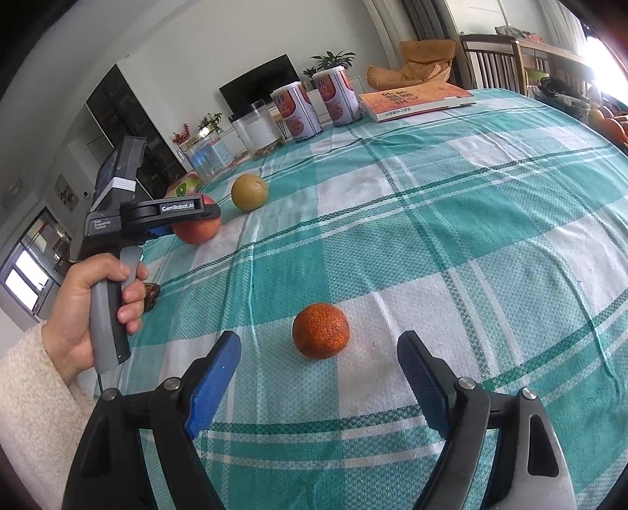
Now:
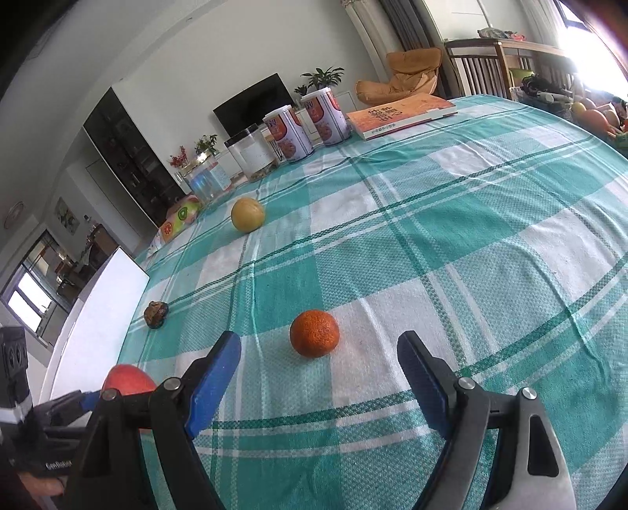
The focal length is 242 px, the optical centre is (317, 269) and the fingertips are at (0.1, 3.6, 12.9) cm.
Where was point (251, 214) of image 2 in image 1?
[253, 191]
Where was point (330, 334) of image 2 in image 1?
[340, 334]
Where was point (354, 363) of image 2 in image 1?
[364, 367]
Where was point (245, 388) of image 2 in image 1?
[238, 387]
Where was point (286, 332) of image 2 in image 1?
[287, 326]
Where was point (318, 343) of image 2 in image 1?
[325, 343]
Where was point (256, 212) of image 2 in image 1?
[258, 190]
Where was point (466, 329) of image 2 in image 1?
[491, 336]
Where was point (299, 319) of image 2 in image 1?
[305, 313]
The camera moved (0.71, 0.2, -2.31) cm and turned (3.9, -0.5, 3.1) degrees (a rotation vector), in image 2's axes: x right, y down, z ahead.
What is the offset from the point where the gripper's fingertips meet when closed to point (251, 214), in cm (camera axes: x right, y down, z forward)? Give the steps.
Match in image 1: (253, 191)
Lens distortion: small
Without the rotation = (253, 191) rotated by (-3.9, 0.5, -3.1) degrees = (253, 212)
Parallax in x = 253 - 251 = 2 px, too small to triangulate
Depth ≈ 31.2 cm
Right of the camera ≈ -9.0 cm
Down from the camera ≈ -7.5 cm
From the fingertips = (right, down, depth) - fingertips = (-9.0, -7.5, 31.2) - (0.1, 3.6, 12.9) = (-9.1, -11.1, 18.3) cm
Between the fingers? no
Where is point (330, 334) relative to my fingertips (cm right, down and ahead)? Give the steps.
Match in image 1: (340, 334)
Lens distortion: small
Without the rotation = (340, 334) rotated by (-3.9, 0.5, -3.1) degrees = (347, 351)
Parallax in x = 347 - 330 = 17 px
Pixels from centre = 347 - 317 = 30 px
Depth = (focal length × move right - pixels from centre × move ahead) / parallax = (242 × 0.71 - 30 × (-2.31)) / 17 = (171.82 - (-69.3)) / 17 = 241.12 / 17 = 14.2 cm
Right of the camera = (x - centre x) × depth / focal length = (330 - 317) × 14.2 / 242 = 0.8 cm
Down from the camera = (y - centre y) × depth / focal length = (334 - 269) × 14.2 / 242 = 3.8 cm
From the fingertips = (right, down, depth) - fingertips = (0.8, 3.8, 14.2) - (0.1, 3.6, 12.9) = (0.7, 0.2, 1.3) cm
Between the fingers? maybe
